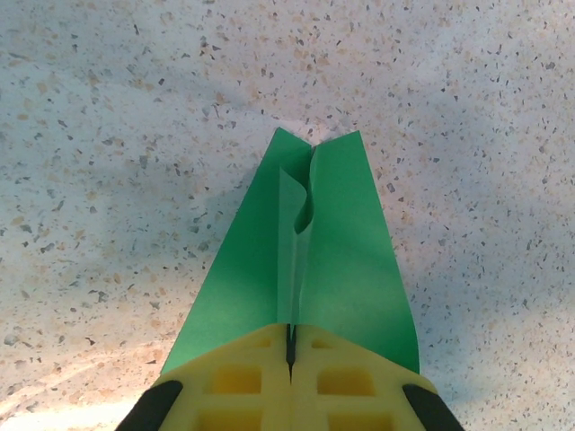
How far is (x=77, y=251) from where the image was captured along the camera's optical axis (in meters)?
0.112

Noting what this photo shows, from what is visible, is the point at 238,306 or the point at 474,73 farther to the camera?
the point at 474,73

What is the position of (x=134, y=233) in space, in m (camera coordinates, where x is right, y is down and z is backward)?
(-0.052, 0.006, -0.118)

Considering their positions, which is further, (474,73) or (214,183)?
(474,73)

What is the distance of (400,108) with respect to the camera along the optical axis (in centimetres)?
15.2

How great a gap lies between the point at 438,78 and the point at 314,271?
0.345ft

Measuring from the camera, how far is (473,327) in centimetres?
17.9

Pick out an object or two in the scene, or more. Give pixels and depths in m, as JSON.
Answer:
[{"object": "paper plane", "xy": [337, 251], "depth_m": 0.143}]

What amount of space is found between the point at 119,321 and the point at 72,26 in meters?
0.095

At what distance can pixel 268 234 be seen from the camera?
131 millimetres

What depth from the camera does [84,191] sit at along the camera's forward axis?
11.1cm

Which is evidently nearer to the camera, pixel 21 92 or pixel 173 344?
pixel 21 92

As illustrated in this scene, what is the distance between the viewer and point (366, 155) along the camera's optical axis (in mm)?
147

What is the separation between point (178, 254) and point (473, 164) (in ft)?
0.470

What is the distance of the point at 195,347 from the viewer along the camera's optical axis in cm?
12.6

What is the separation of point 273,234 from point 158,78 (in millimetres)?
67

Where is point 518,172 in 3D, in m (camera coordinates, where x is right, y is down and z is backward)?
(0.122, -0.022, -0.183)

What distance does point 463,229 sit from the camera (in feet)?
0.562
